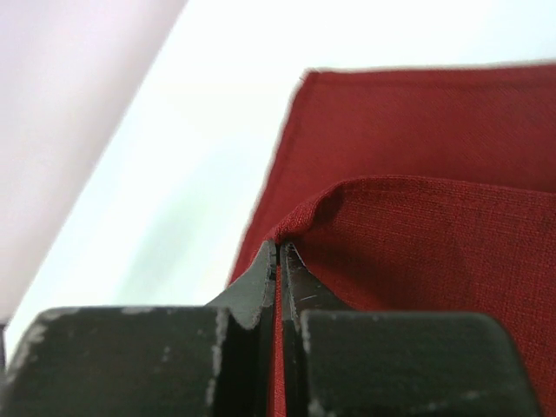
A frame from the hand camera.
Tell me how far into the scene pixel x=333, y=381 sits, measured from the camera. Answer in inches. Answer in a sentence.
It's roughly 1.2 inches from the lens.
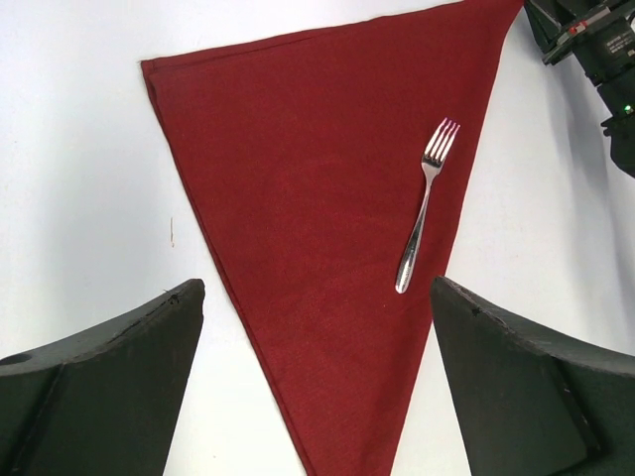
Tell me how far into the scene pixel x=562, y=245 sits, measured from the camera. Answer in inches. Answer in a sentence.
It's roughly 19.0 inches from the lens.
